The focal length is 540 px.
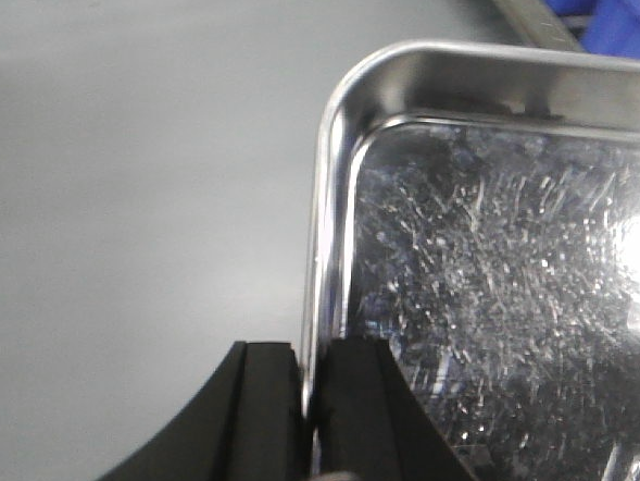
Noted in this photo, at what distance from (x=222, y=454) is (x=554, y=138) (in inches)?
6.03

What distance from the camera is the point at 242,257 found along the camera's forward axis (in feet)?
4.200

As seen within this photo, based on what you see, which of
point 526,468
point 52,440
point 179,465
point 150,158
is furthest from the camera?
point 150,158

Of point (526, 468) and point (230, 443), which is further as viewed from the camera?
point (526, 468)

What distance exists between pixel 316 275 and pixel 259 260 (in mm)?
1221

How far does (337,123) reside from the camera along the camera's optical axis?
166 mm

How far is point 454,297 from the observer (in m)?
0.167

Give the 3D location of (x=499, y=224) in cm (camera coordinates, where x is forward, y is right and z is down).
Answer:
(17.3, 5.7, -0.5)

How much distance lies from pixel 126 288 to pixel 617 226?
1.170m

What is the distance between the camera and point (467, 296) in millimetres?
167

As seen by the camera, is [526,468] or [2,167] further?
[2,167]

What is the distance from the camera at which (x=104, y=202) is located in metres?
1.424

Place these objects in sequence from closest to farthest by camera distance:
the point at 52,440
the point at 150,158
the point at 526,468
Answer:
the point at 526,468
the point at 52,440
the point at 150,158

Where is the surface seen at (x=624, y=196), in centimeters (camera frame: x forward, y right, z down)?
(18.3, 10.1, -1.5)

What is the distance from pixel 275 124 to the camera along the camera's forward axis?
5.030ft

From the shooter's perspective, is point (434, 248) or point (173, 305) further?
point (173, 305)

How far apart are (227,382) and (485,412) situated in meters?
0.093

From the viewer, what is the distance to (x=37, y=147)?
160.9 cm

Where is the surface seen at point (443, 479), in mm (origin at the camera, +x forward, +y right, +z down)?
(75, 16, 32)

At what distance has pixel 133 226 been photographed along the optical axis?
1306mm

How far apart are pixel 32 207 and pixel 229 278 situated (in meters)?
0.674

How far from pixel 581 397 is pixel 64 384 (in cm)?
117.6

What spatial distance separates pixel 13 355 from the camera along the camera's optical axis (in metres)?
1.202
